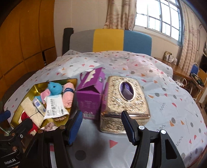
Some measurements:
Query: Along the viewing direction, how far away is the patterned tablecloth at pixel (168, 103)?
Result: In this image, the depth of the patterned tablecloth at pixel (168, 103) is roughly 11.8 inches.
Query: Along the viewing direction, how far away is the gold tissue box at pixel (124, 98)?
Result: In this image, the depth of the gold tissue box at pixel (124, 98) is roughly 7.3 inches.
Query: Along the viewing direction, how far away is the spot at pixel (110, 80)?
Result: In this image, the depth of the spot at pixel (110, 80) is roughly 9.9 inches.
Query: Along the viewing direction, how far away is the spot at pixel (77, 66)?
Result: In this image, the depth of the spot at pixel (77, 66) is roughly 22.2 inches.
